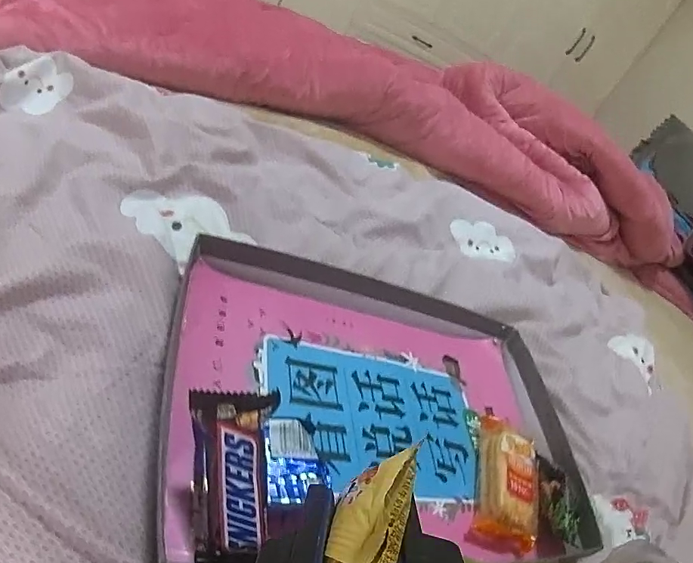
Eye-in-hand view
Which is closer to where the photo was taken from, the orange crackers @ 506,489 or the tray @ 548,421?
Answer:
The orange crackers
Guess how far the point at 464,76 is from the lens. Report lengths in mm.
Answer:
985 mm
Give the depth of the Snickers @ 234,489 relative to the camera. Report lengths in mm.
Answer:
178 mm
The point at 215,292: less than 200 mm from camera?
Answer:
No
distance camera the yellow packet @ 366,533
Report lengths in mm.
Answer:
79 mm
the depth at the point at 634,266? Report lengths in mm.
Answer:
1169 mm
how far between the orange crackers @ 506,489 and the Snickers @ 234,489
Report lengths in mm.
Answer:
188 mm
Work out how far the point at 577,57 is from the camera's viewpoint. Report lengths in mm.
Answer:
2391 mm
